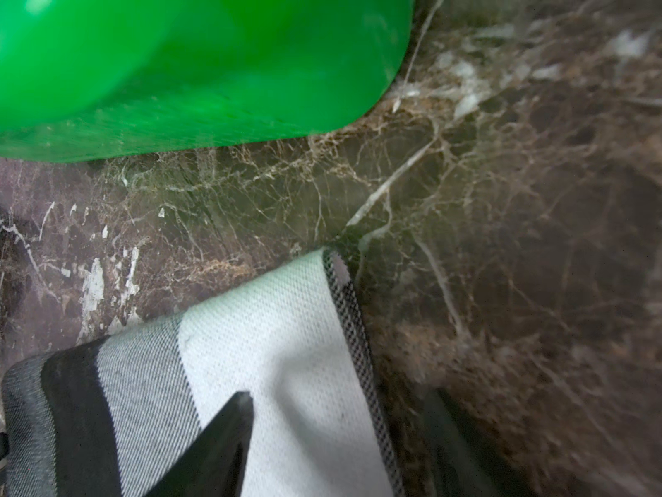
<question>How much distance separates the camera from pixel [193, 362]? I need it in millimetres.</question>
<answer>119 millimetres.</answer>
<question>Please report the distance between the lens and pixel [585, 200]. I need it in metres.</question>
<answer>0.083 metres.</answer>
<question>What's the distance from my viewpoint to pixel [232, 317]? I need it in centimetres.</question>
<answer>11.2 centimetres.</answer>
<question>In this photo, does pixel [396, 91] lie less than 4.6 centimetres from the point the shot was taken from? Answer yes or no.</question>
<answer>No.</answer>
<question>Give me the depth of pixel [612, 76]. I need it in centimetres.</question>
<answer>8.2 centimetres.</answer>
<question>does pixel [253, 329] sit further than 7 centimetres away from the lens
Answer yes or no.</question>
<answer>Yes.</answer>
